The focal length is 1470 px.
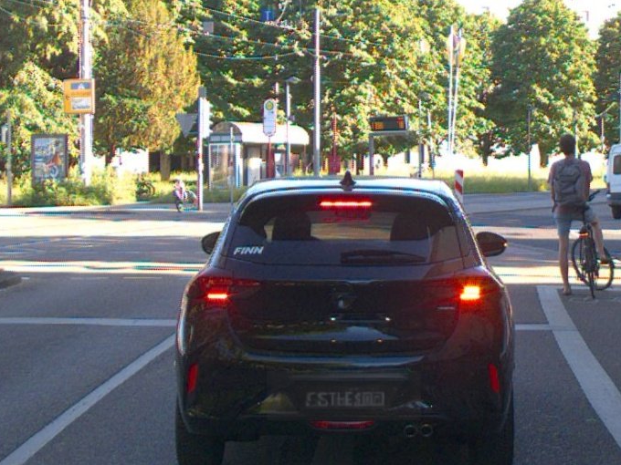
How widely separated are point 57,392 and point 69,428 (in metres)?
1.38

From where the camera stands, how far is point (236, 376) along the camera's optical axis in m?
7.07

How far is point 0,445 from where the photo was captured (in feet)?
27.0

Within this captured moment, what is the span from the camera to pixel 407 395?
22.6 ft

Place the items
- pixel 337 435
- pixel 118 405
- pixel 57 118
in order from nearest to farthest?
pixel 337 435 → pixel 118 405 → pixel 57 118

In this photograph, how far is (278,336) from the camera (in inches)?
277

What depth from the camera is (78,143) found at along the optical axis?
2547 inches

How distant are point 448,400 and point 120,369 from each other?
4.66 m

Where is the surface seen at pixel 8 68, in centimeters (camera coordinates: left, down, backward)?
(1221, -634, -6055)

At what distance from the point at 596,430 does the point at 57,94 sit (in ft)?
181

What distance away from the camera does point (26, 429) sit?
8620 mm

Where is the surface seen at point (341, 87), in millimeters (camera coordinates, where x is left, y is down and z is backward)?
(-1595, -7214, -76419)

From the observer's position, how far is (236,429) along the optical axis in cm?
705

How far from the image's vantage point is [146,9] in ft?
212

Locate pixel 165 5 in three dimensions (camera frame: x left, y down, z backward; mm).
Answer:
(7125, -10670, -73040)

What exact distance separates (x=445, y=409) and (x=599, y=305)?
31.6 feet

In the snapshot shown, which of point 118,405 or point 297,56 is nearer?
point 118,405

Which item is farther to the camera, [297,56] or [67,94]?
[297,56]

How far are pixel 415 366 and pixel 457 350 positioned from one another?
221mm

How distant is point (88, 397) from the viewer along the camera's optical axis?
979 centimetres

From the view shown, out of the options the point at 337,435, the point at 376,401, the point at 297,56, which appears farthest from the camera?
the point at 297,56

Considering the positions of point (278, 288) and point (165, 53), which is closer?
point (278, 288)

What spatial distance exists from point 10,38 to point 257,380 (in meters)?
54.5
